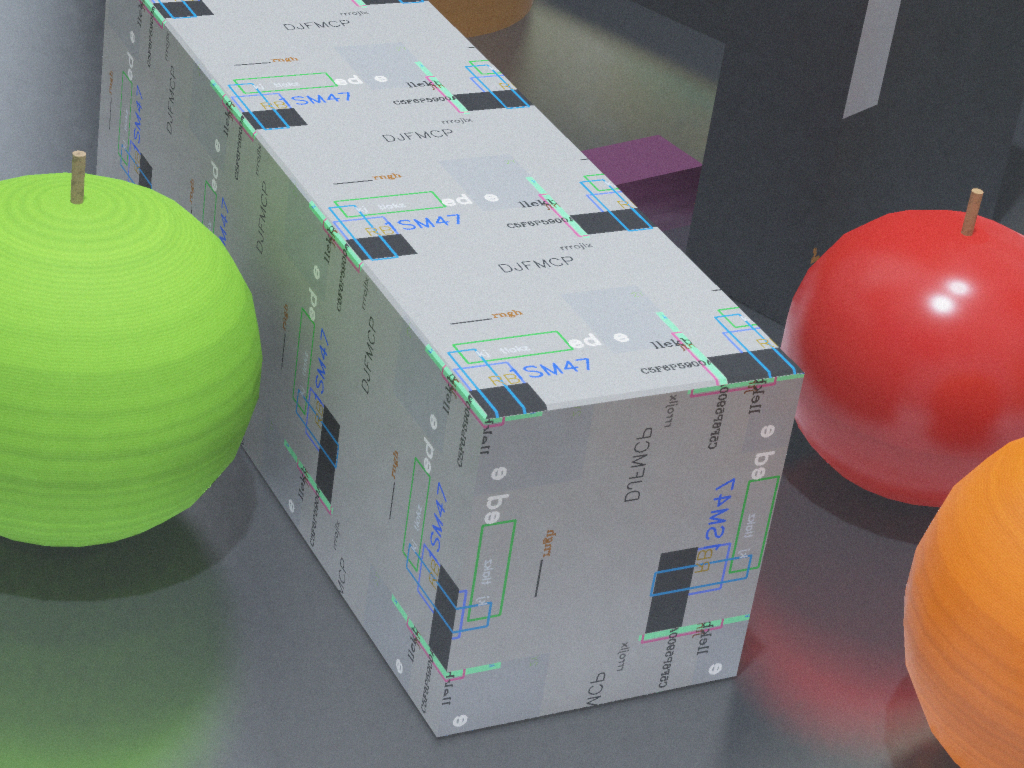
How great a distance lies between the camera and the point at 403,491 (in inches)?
18.60

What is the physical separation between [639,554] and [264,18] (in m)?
0.167

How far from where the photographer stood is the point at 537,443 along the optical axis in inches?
17.52

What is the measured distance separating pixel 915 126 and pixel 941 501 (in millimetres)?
117

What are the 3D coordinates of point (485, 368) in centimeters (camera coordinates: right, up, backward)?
(-0.5, 0.3, -45.0)

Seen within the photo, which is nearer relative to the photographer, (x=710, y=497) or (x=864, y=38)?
(x=710, y=497)

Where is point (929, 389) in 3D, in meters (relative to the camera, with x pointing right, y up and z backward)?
(0.086, -0.001, -0.528)

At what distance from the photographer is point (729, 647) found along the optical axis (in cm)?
49.6

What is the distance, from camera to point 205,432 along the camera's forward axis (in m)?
0.485

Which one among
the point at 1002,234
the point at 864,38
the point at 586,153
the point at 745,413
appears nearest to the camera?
the point at 745,413

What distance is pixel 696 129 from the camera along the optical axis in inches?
28.27

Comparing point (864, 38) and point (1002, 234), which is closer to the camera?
point (1002, 234)

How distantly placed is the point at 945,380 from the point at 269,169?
0.145m

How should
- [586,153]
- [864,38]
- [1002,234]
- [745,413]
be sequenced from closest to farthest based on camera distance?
1. [745,413]
2. [1002,234]
3. [864,38]
4. [586,153]

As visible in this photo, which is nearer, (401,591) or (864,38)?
(401,591)

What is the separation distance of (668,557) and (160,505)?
0.098 m

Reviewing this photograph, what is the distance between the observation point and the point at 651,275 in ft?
1.600

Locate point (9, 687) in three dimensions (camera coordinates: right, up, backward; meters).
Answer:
(-0.093, -0.056, -0.470)

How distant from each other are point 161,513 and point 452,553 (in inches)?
2.69

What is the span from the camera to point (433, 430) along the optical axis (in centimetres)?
45.7

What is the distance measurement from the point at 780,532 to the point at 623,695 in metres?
0.075

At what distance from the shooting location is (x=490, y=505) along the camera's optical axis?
44.8cm

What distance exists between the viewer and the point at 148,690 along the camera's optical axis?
0.475m
